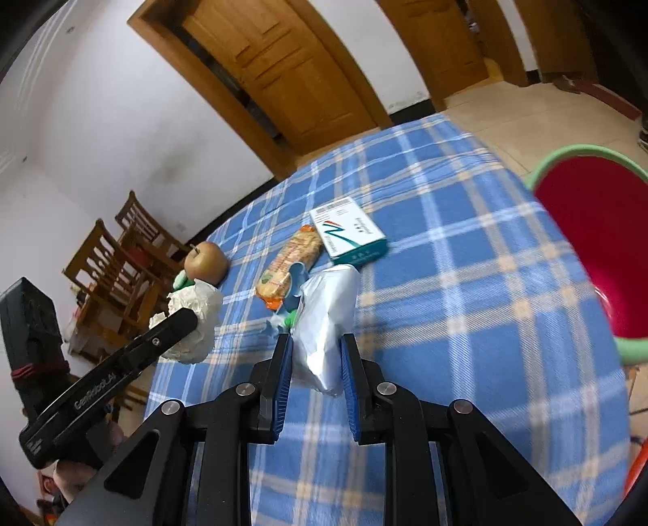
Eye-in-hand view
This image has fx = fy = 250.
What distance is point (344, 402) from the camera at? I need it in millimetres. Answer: 158 millimetres
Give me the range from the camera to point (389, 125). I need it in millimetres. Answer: 1507 millimetres
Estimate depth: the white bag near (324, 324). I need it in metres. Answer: 0.114 metres
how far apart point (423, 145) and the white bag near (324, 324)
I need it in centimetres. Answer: 28.1 centimetres
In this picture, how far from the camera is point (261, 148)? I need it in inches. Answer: 65.6 inches
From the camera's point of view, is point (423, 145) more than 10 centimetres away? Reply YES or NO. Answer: YES
